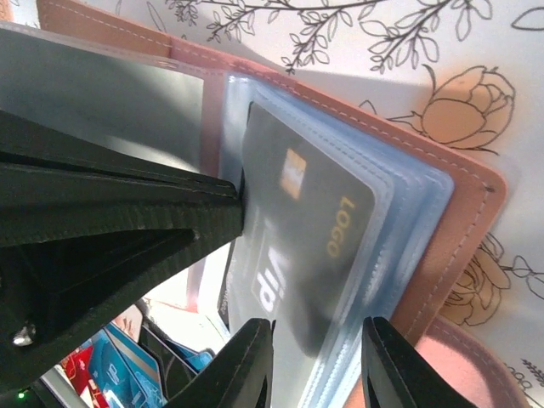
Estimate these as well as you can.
Q1. Report the horizontal and vertical correction that brings the gripper in line with the blue VIP card at (141,363). Use mm.
A1. 104 to the left; 100 down

Q2. Looking at this photo, what's the depth of the blue VIP card at (141,363)? Use mm. Leave out the unit.
A2. 210

